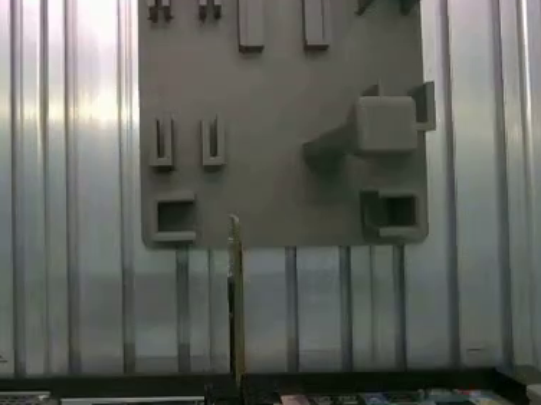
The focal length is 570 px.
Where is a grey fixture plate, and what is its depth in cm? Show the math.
Pixel: (288, 101)
Endpoints: (139, 100), (433, 94)
Size in the image = sqrt((433 - 139)^2 + (100 - 94)^2) = 294 px
True size: about 20.2 cm
Depth = focal length * true size / size in the image = 570 * 20.2 / 294 = 39.2 cm
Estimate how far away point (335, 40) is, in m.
0.416
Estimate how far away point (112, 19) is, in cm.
42.3
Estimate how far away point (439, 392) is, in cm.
38.8
